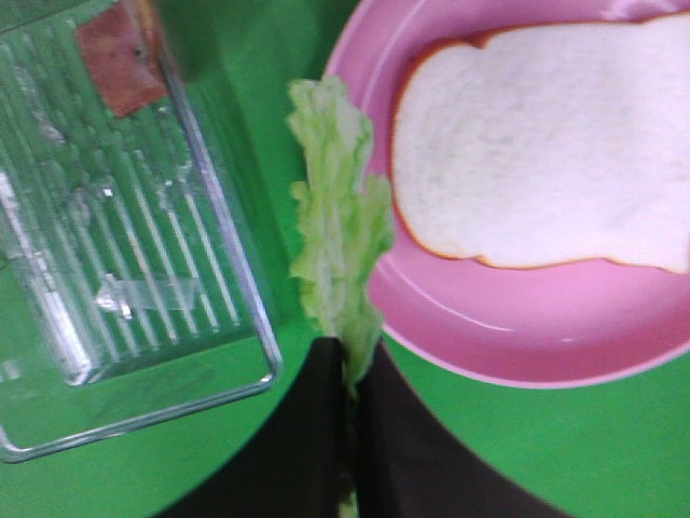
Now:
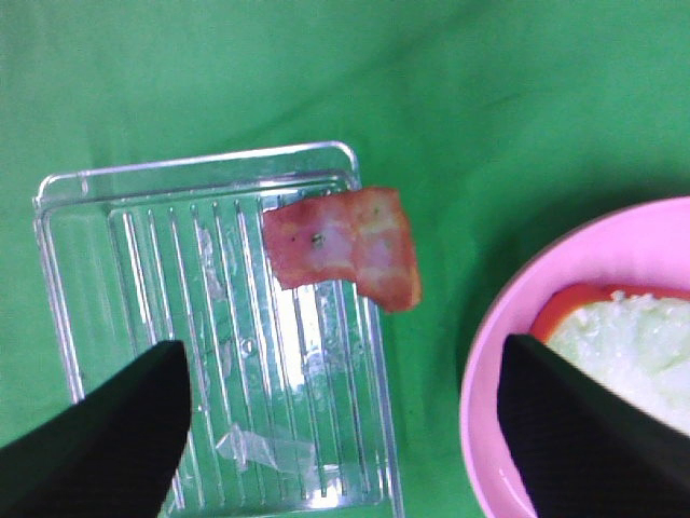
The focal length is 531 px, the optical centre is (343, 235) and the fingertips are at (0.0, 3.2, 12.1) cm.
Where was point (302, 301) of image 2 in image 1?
[143, 128]
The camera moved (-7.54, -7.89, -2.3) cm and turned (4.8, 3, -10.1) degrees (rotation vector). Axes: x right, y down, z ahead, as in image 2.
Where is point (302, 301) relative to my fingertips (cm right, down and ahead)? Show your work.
Same point in image 1: (143, 128)
Lens distortion: small
Without the rotation = (143, 128) rotated by (-4.8, -3, 10.1) degrees = (133, 136)
Parallax in x = 133 - 302 = -169 px
Pixels from centre = 133 - 343 = -210 px
Depth = (focal length * move right - pixels from centre * move ahead) / parallax = (531 * (-7.54) - (-210) * (-2.3)) / (-169) = (-4003.74 - 483) / (-169) = -4486.74 / (-169) = 26.5 cm
Right of the camera = (x - centre x) * depth / focal length = (302 - 343) * 26.5 / 531 = -2.0 cm
Down from the camera = (y - centre y) * depth / focal length = (301 - 235) * 26.5 / 531 = 3.3 cm
From the fingertips = (right, down, depth) - fingertips = (-2.0, 3.3, 26.5) - (0.0, 3.2, 12.1) = (-2.0, 0.1, 14.4) cm
Between the fingers? no
